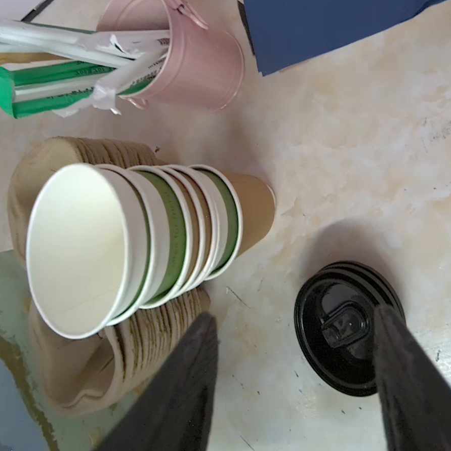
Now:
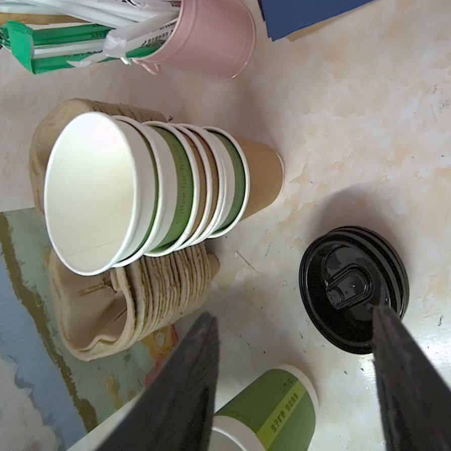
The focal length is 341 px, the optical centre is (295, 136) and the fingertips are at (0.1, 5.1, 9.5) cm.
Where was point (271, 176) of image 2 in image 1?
[262, 210]
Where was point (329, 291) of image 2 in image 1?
[325, 329]
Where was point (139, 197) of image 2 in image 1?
[131, 252]
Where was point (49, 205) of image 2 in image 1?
[32, 258]
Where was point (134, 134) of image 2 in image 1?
[123, 184]
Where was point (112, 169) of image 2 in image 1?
[99, 218]
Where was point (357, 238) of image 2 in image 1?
[351, 275]
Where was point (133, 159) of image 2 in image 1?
[123, 211]
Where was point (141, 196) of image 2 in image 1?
[133, 251]
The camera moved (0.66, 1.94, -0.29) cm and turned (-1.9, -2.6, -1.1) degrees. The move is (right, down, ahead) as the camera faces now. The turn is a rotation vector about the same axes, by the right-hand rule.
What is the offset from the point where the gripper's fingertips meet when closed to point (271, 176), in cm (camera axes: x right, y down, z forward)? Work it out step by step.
Same point in image 1: (262, 210)
Lens distortion: small, but non-square pixels can throw off triangulation
Estimated depth: about 32.9 cm
Right of the camera: about -2.3 cm
Down from the camera: about 3.6 cm
From the fingertips = (right, down, depth) - fingertips = (-2.3, 3.6, 32.9) - (0.1, 5.1, 9.5) = (-2.4, -1.5, 23.4) cm
Between the fingers? no
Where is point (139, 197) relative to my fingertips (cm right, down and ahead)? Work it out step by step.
Same point in image 1: (131, 252)
Lens distortion: small
Corrected for the turn = (131, 252) rotated by (1.9, 2.6, 1.1) degrees = (149, 234)
Shift in y = 234 - 197 = 37 px
Pixels from centre = 234 - 136 = 98 px
Depth = (focal length * move down - pixels from centre * move ahead) / shift = (341 * 1.94 - 98 * (-0.29)) / 37 = (661.54 - (-28.42)) / 37 = 689.96 / 37 = 18.6 cm
Right of the camera: about -8.5 cm
Down from the camera: about 3.1 cm
From the fingertips = (right, down, depth) - fingertips = (-8.5, 3.1, 18.6) - (0.1, 5.1, 9.5) = (-8.6, -2.0, 9.1) cm
Between the fingers? no
